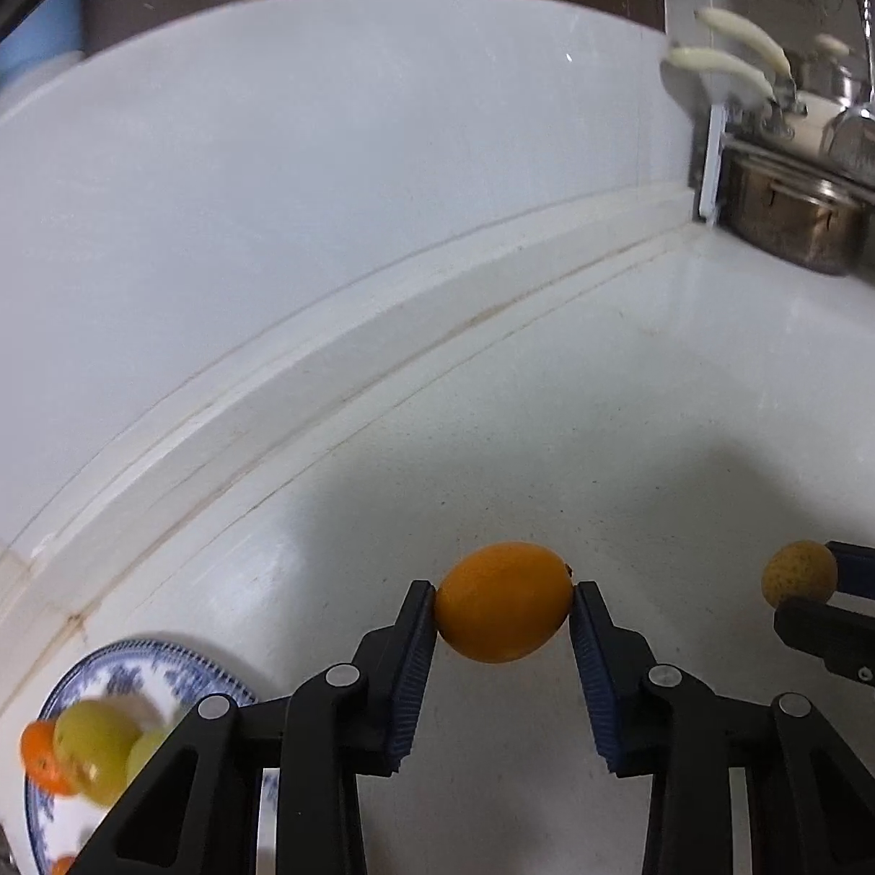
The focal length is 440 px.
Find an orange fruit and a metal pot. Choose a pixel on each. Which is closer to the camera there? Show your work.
Orange fruit: pixel (506, 597), depth ≈ 10.2 cm
Metal pot: pixel (798, 216), depth ≈ 32.9 cm
Comparison: 10.2 < 32.9
Closer: orange fruit
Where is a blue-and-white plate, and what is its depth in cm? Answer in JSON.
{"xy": [153, 679], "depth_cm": 13.3}
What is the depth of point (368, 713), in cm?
6.5
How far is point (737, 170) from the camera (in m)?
0.35
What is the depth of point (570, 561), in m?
0.17
